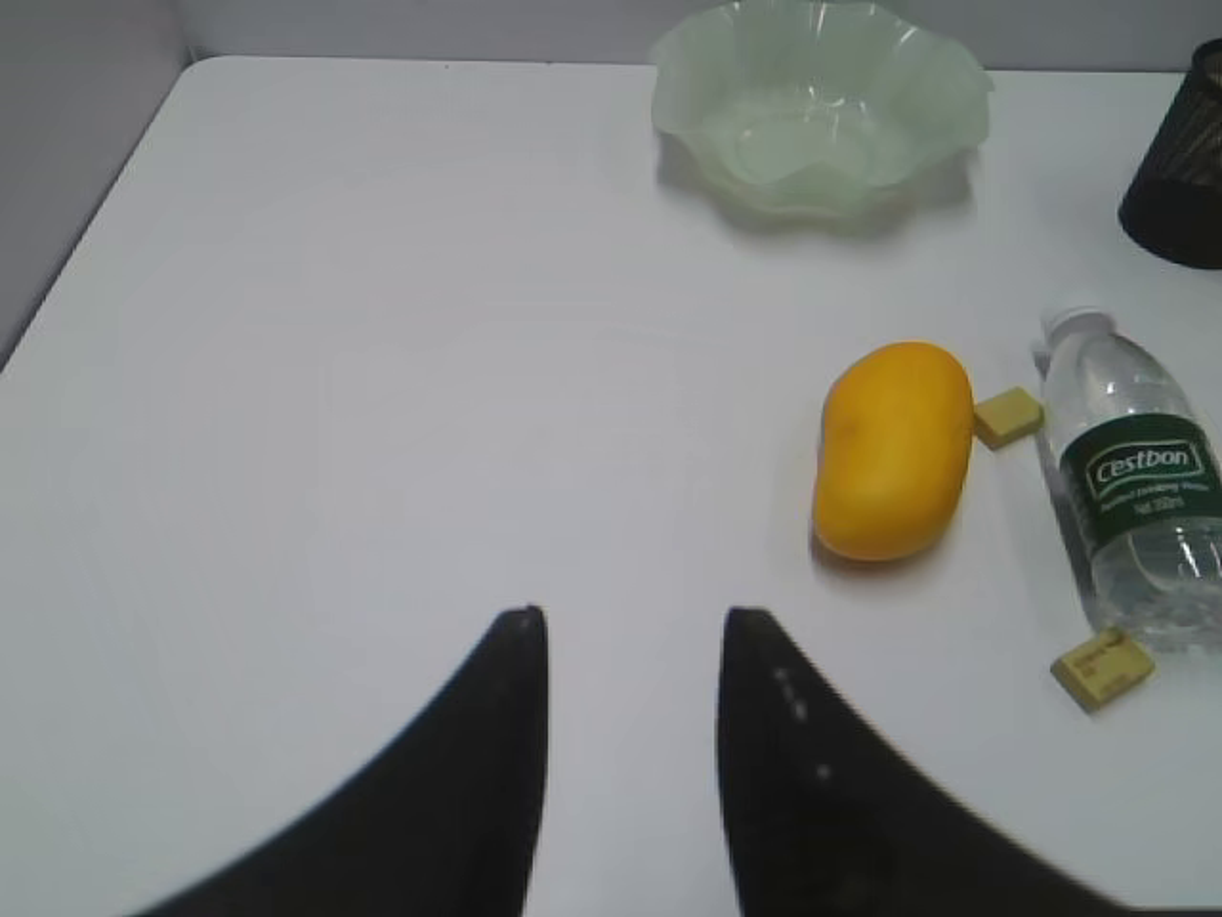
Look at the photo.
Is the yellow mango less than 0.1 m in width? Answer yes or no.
Yes.
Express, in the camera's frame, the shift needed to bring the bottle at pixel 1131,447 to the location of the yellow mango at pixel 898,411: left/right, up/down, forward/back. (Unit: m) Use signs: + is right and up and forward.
[-0.090, 0.015, 0.013]
